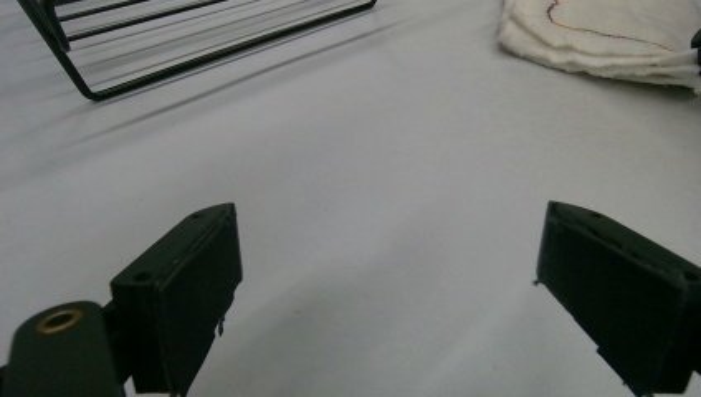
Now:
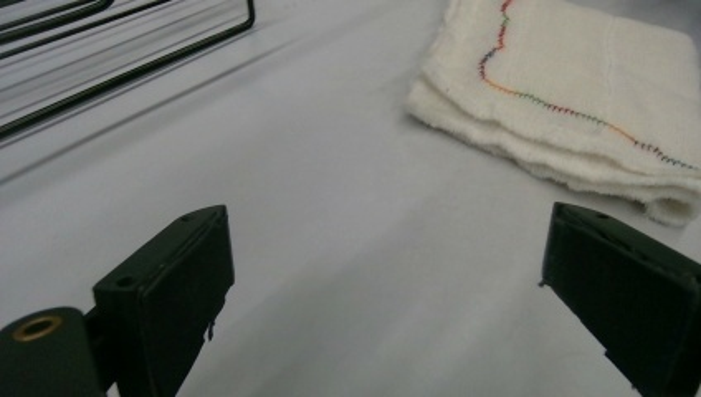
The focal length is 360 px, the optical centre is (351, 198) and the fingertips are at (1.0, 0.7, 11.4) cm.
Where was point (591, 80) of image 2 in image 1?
[629, 19]
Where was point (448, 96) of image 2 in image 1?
[532, 31]
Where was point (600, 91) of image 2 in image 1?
[639, 26]
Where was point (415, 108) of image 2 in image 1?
[509, 40]
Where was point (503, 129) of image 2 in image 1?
[574, 51]
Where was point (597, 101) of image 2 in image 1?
[639, 31]
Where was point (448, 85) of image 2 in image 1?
[531, 23]
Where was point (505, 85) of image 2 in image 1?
[569, 25]
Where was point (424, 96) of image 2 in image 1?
[514, 31]
